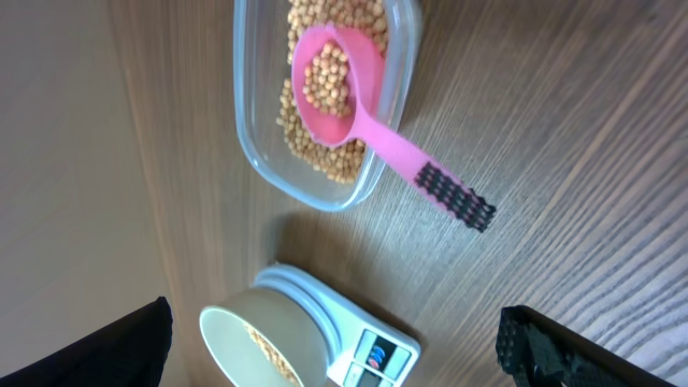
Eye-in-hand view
Give the along-axis distance from the fingertip plane to the scoop. Measure in centimeters.
The scoop: 17.0 centimeters.
For the next grasp on the bowl @ 261,26, shift left or shift right?
Left for the bowl @ 261,26.
how far do the fingers have to go forward to get to the bowl @ 261,26
Measure in centimeters.
That'd be 18.0 centimeters.
With respect to the gripper, is the white scale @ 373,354 located on the left or on the right?
The answer is right.
Moving forward 40 centimeters along where it's aimed, does the hand stay short of the white scale?
no
My fingers vs the scoop: how far apart, left to right, in centimeters?
My estimate is 0.6 centimeters to the left.
Before grasping, in my camera's picture, do I need to go up or down to point straight at the bowl @ 261,26?
The gripper should go up.
